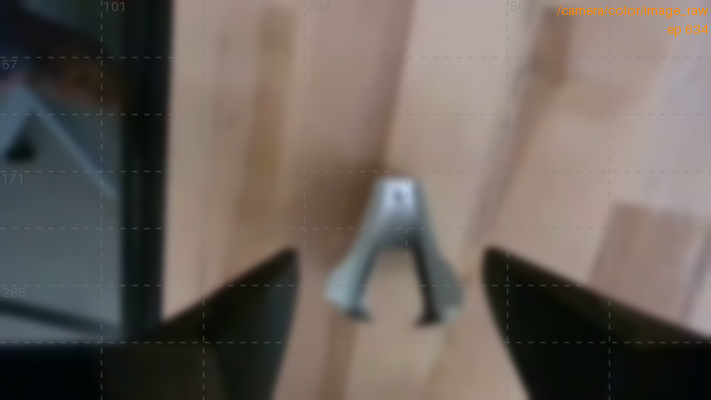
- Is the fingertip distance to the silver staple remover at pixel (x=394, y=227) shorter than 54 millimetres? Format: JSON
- {"answer": true}
